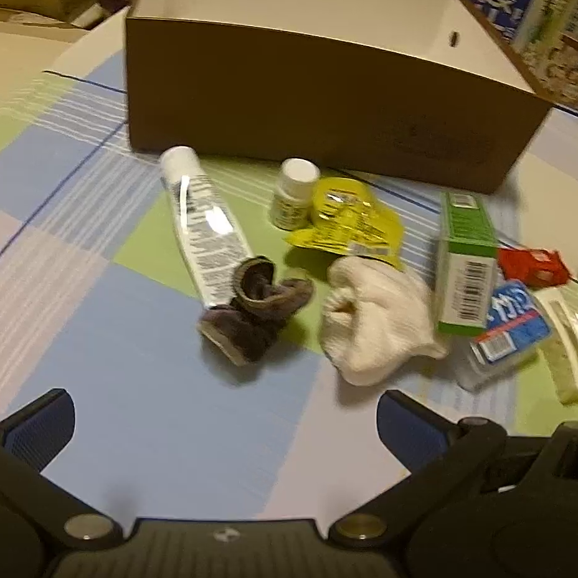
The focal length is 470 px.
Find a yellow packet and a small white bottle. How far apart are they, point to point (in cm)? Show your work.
Yellow packet: pixel (353, 219), depth ≈ 31.5 cm
Small white bottle: pixel (294, 191), depth ≈ 30.5 cm
Offset in the image plane ≈ 4.7 cm
Depth offset = 31.5 - 30.5 = 1.0 cm
Straight-line distance = √(offset in the image plane² + depth offset²) = √(4.7² + 1.0²) = 4.8 cm
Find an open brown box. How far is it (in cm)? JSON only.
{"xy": [300, 91], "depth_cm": 31.1}
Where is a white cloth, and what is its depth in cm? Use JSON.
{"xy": [378, 322], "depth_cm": 23.5}
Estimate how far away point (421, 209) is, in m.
0.37
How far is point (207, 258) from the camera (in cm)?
29.7
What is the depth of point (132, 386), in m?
0.25
